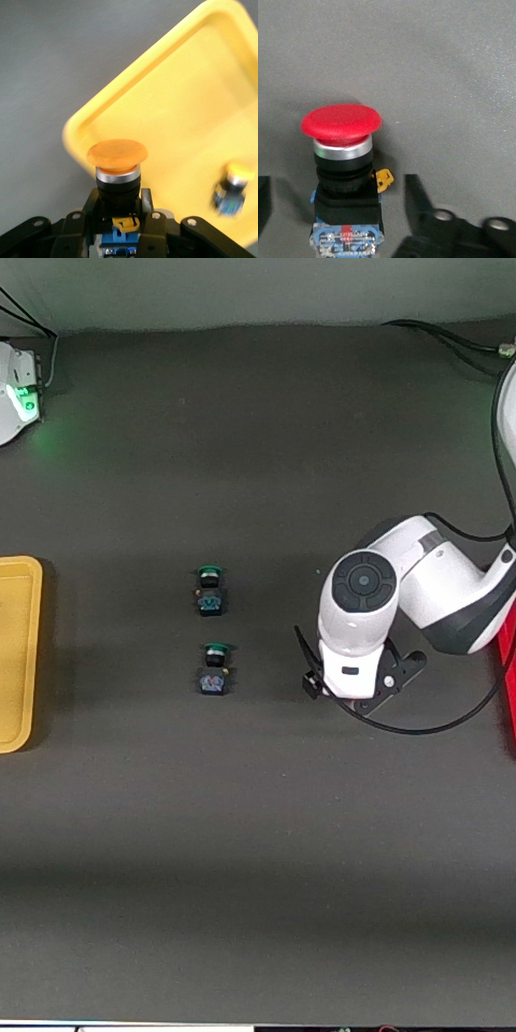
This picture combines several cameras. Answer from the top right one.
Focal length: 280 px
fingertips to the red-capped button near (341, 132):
58mm
